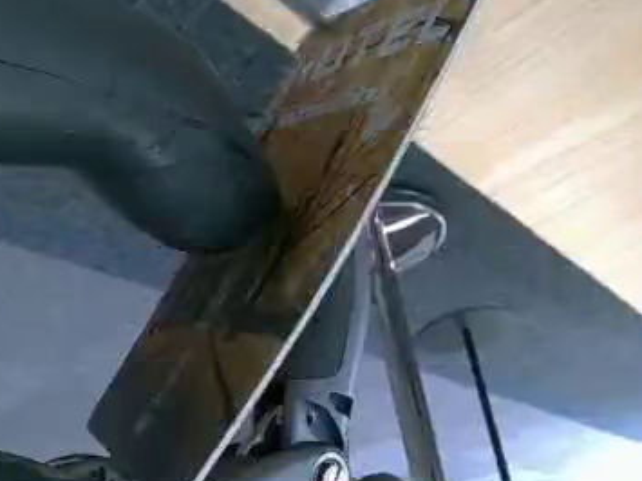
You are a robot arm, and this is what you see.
Depth order question: does the point at (x=203, y=24) come after the point at (x=38, y=438) going away from the camera? Yes or no?
No
What's the camera's distance to the point at (x=590, y=11) (millimeters)? A rough figure will do. Don't use digits.
Two hundred four millimetres
Which is the far one, the point at (x=407, y=255) or the point at (x=514, y=66)?
The point at (x=407, y=255)
Report the point-to-point distance between the point at (x=203, y=24) and the point at (x=519, y=66). I need it in millimeters. A rough figure will do. Don't use digits.
Nine hundred seventy-eight millimetres
closest to cam between the point at (x=519, y=66) and the point at (x=84, y=391)?
The point at (x=519, y=66)
How distant is the point at (x=84, y=391) from the point at (x=590, y=11) (millimeters)? A rough figure will do. Don't use digits.
Two thousand one hundred eighty-one millimetres
